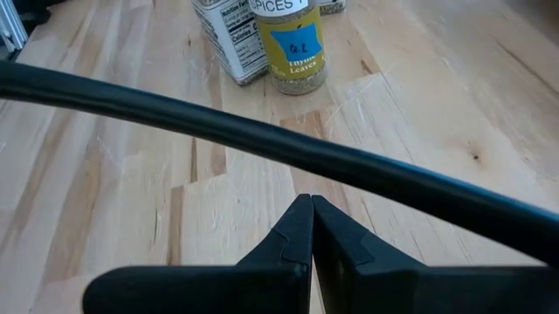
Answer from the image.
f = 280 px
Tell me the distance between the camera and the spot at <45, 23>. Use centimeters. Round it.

40 cm

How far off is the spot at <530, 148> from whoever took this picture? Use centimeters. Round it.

16 cm

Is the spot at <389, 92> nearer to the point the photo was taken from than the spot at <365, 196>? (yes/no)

no

